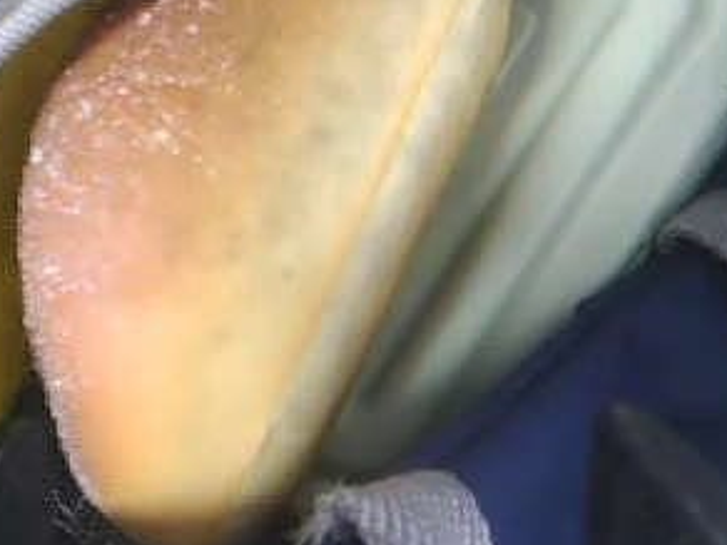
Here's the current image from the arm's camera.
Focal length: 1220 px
what depth is the spot at pixel <636, 267> at
=> Close to 216 millimeters.
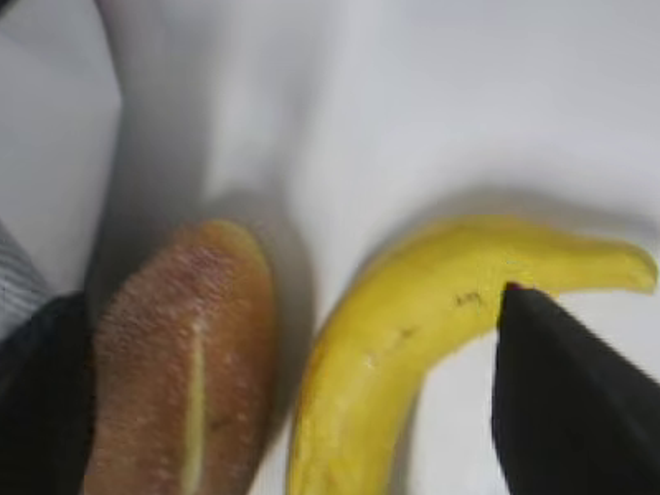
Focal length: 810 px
what depth is the spot at pixel <401, 144> at
=> Close to 262 millimeters.
